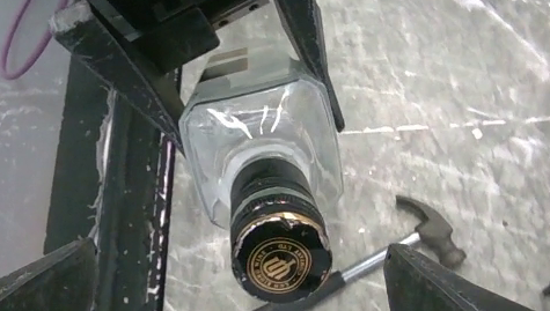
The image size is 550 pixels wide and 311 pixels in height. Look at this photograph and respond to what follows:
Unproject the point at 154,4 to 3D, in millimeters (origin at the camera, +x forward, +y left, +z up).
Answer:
(243, 58, 72)

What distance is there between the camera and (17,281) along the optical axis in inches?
4.10

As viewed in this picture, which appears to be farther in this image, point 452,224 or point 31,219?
point 31,219

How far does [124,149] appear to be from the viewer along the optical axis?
462mm

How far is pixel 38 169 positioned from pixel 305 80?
359 mm

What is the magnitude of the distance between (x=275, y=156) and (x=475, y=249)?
244mm

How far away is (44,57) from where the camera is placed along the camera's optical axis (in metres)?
0.525

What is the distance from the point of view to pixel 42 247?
445 millimetres

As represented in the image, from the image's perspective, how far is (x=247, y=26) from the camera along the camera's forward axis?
1.566 ft

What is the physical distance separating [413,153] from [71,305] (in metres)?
0.328

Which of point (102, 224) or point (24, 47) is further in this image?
point (24, 47)

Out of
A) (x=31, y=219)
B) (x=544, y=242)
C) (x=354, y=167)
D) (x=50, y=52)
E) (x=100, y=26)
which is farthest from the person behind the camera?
(x=50, y=52)

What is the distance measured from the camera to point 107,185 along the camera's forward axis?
1.486ft

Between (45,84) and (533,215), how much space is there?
0.461 meters

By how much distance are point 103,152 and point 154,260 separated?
0.388 feet

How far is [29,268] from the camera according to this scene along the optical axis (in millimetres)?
114

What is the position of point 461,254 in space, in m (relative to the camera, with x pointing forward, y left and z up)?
(0.359, -0.133, -0.071)

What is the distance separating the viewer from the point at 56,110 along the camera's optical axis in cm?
49.6

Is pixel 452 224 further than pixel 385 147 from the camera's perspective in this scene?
No

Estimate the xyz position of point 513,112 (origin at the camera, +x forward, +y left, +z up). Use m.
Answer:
(0.402, -0.186, 0.033)

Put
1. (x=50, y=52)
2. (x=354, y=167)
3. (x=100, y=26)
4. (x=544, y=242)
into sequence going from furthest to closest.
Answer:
1. (x=50, y=52)
2. (x=354, y=167)
3. (x=544, y=242)
4. (x=100, y=26)

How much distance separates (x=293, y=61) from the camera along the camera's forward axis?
0.232 m
